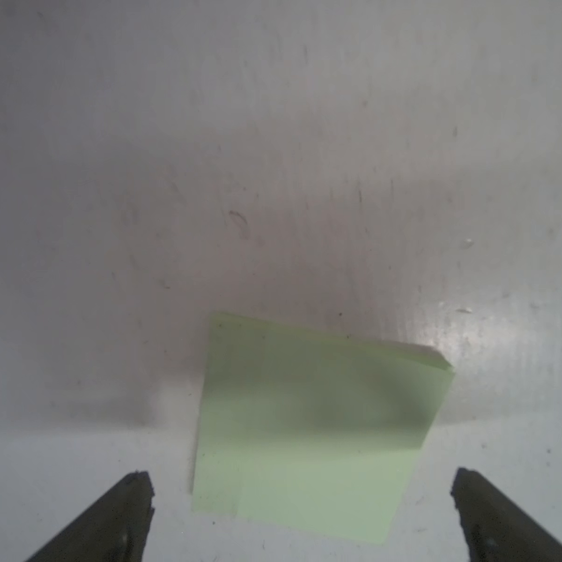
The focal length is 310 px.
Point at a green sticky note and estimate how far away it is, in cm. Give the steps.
Pixel: (319, 412)
Edges: (200, 411), (420, 448)
Span in pixels = √((420 - 200)² + (448 - 411)²) = 223 px
Physical span ≈ 8.2 cm
Depth = focal length · physical span / span in pixels = 310 · 8.2 / 223 = 11.4 cm
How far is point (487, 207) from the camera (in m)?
0.088
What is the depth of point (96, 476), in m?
0.129
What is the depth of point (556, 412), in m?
0.110
